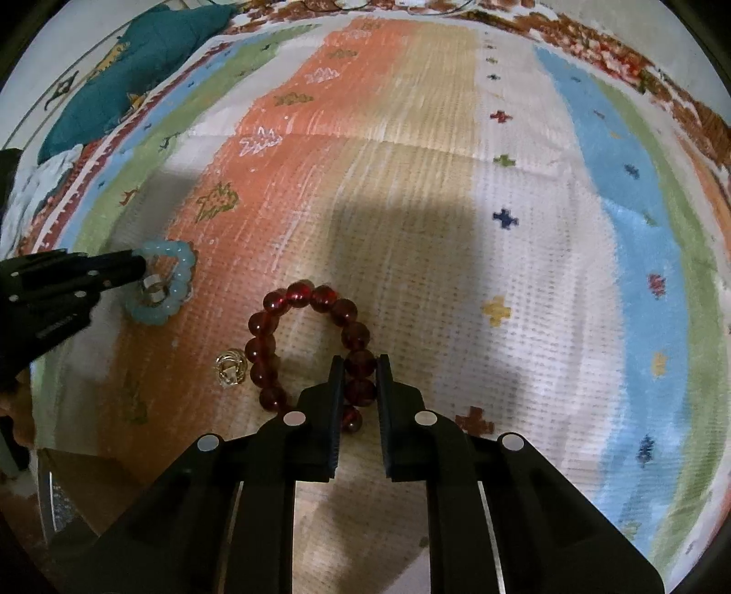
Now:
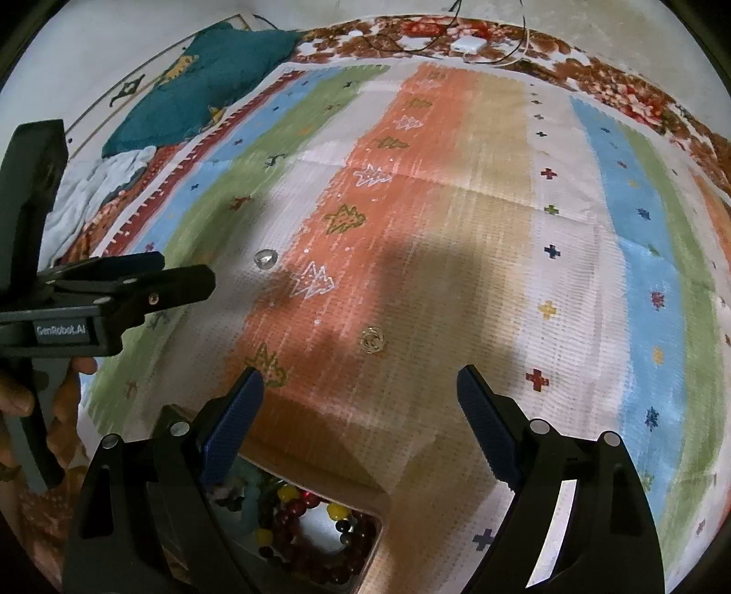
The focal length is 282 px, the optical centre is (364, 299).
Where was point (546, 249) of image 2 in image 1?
[496, 216]
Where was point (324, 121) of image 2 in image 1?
[229, 88]
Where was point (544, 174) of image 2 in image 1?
[494, 117]
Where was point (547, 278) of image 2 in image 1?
[497, 259]
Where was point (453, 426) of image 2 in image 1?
[341, 493]
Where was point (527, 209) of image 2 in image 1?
[468, 160]
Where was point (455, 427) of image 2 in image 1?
[344, 494]
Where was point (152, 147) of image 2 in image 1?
[79, 146]
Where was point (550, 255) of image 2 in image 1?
[502, 224]
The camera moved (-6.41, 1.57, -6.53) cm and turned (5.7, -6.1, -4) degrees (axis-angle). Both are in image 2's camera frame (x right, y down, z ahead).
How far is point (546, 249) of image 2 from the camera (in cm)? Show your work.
In image 1: (496, 216)
Lens distortion: too large to triangulate
Estimated depth ≈ 20.7 cm
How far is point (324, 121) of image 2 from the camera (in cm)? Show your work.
In image 1: (229, 88)
Lens distortion: too large to triangulate
Estimated depth ≈ 35.9 cm
